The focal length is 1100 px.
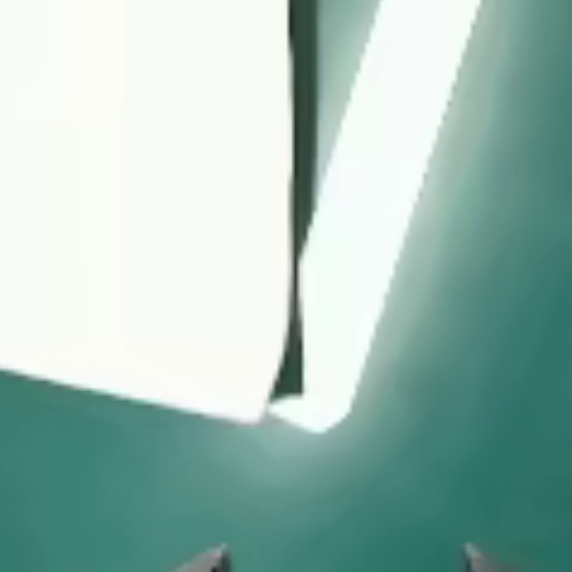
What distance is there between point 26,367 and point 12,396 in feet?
0.05

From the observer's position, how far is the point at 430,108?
0.895 feet

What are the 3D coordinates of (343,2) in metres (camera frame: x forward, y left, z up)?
(0.279, -0.014, 0.069)

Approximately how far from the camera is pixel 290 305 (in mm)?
294

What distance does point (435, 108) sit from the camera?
0.27 meters

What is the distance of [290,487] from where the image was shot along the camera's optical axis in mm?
299

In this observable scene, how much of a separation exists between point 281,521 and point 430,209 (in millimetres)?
96

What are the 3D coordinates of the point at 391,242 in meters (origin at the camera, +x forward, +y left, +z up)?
(0.280, -0.027, 0.011)

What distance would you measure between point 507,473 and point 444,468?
0.053 feet

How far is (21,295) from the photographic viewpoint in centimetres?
32.3

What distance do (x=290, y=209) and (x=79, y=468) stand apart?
0.11 metres

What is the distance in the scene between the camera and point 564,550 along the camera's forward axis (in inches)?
10.62

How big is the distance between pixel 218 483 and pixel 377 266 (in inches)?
3.09

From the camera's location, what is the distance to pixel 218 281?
0.965 feet

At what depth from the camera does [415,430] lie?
0.28 meters

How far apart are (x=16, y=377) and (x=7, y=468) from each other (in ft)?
0.10

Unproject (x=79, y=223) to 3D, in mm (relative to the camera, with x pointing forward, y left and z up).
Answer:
(310, 58, 17)

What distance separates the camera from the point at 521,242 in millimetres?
267
